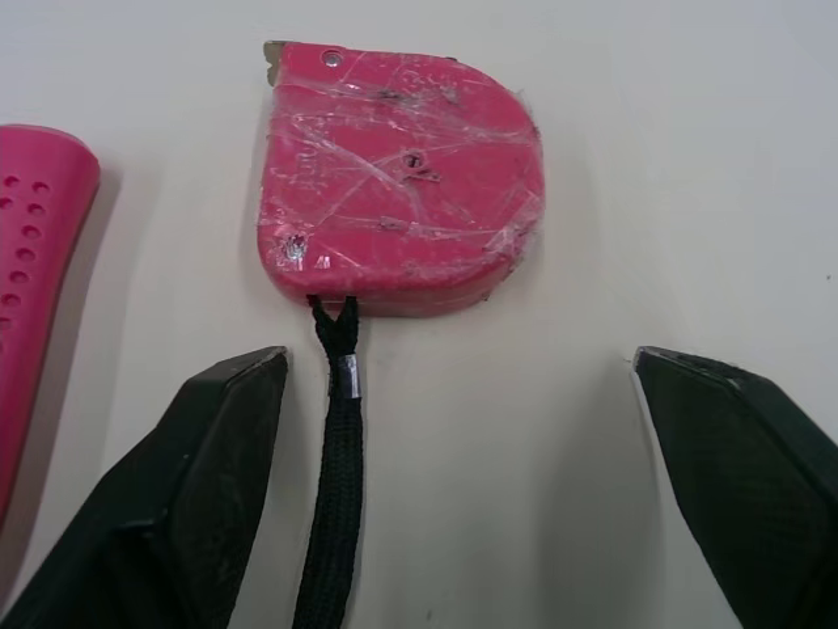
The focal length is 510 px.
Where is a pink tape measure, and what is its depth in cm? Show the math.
Position in the image: (400, 177)
Edge pixels: (263, 171), (543, 200)
Apparent size = √((543 - 263)² + (200 - 171)²) = 281 px
Real size ≈ 5.7 cm
Distance from the camera = focal length · real size / apparent size = 510 · 5.7 / 281 = 10.3 cm
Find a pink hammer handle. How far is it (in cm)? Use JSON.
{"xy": [41, 262], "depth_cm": 9.5}
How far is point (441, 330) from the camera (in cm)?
10.7
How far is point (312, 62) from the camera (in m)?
0.11
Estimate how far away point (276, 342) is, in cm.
10.5
